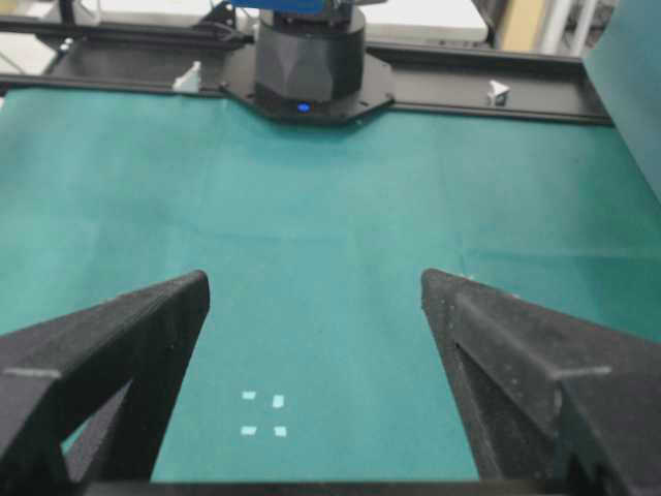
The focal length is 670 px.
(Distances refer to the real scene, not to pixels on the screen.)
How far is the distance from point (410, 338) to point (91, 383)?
41.8 cm

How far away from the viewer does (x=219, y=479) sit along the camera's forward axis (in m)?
0.401

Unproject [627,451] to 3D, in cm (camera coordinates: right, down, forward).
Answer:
(3.5, 2.2, 7.8)

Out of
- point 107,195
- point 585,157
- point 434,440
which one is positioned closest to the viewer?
point 434,440

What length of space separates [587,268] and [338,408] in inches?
10.81

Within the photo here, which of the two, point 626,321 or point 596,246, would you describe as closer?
point 626,321

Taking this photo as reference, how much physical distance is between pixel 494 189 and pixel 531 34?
119.0 centimetres

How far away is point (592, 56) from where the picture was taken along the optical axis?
2.648 ft

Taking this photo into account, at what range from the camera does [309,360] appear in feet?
1.557

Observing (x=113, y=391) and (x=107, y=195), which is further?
(x=107, y=195)

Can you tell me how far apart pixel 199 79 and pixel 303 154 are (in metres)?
0.168

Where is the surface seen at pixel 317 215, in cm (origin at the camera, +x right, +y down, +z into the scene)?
(-0.7, -3.8, 59.8)

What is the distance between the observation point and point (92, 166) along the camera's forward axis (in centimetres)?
61.0

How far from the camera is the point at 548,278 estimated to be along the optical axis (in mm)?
570

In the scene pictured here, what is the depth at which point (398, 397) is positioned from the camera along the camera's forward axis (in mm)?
460

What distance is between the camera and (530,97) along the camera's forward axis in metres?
0.783

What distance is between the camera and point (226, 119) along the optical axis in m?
0.699

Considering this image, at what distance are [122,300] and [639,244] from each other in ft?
1.936

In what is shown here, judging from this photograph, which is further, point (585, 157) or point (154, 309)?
point (585, 157)

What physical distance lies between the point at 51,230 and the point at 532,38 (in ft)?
4.811

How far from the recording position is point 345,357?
0.481 meters

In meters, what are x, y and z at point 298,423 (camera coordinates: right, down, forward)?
(-0.017, 0.106, 0.435)

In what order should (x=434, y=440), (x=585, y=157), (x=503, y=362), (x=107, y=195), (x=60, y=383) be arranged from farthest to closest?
(x=585, y=157) > (x=107, y=195) > (x=434, y=440) > (x=503, y=362) > (x=60, y=383)
